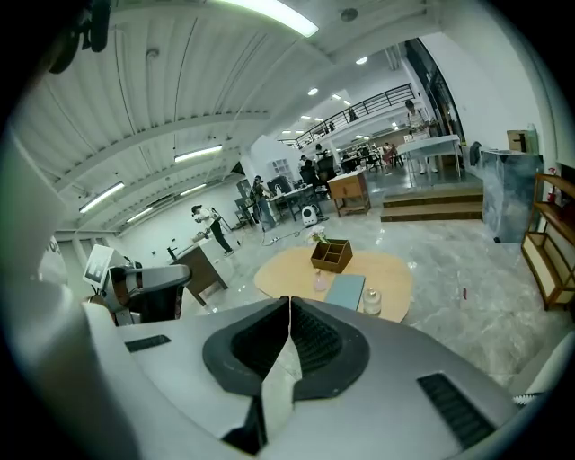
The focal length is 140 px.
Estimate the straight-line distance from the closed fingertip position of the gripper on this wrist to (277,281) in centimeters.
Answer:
80.3

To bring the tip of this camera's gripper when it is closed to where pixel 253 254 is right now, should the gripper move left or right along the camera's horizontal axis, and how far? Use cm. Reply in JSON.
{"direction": "left", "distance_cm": 75.3}

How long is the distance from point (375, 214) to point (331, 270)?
1.983 meters

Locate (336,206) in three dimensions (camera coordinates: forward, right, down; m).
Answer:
(2.618, 0.918, -0.495)

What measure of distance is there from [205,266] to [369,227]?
242.4 centimetres

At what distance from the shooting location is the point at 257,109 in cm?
244.3

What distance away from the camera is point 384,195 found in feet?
7.156

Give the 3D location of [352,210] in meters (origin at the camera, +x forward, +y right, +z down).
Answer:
(2.470, 1.195, -0.389)

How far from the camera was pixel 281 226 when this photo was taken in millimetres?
3690

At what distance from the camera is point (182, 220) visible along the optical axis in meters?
4.566

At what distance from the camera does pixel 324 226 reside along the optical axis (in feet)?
8.549

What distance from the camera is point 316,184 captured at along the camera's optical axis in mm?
3760

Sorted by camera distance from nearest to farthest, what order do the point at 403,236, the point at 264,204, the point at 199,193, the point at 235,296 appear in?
1. the point at 403,236
2. the point at 235,296
3. the point at 264,204
4. the point at 199,193

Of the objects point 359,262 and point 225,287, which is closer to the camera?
point 359,262

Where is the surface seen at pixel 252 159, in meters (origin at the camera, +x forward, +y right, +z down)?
(4.222, -1.285, -2.434)

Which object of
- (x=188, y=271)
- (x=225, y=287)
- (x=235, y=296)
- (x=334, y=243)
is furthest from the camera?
(x=225, y=287)

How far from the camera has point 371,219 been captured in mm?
2064

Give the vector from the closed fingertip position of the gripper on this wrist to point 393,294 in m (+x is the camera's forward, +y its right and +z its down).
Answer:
(0.337, 0.422, 0.204)

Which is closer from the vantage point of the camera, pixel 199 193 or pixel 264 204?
pixel 264 204

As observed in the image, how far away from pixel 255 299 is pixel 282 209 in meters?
3.398

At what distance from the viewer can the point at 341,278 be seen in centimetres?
64.0

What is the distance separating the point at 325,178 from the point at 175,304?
3.848 metres

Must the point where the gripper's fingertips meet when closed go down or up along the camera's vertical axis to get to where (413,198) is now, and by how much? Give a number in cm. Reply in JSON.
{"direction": "up", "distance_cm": 56.1}

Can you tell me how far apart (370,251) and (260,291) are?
4.598 feet

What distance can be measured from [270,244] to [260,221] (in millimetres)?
1394

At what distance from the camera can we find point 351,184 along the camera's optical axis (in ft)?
7.150

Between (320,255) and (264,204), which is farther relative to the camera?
(264,204)
